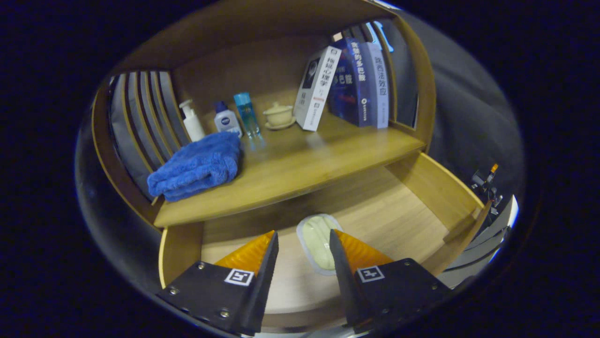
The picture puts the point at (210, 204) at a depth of 0.191 meters.
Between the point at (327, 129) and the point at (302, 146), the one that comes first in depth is the point at (302, 146).
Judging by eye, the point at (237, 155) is 0.242 meters from the camera.
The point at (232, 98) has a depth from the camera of 0.371 meters.
